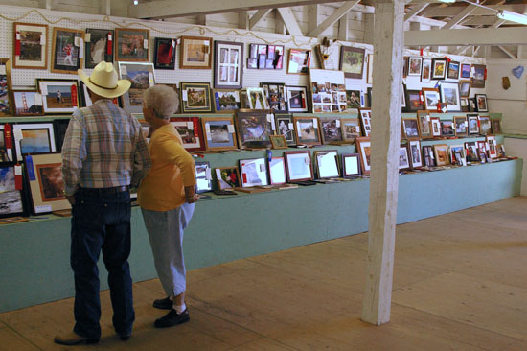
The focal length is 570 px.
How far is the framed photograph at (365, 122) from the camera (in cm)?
811.7
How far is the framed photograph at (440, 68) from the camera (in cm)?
988.3
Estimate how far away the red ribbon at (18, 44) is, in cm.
491.0
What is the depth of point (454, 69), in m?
10.17
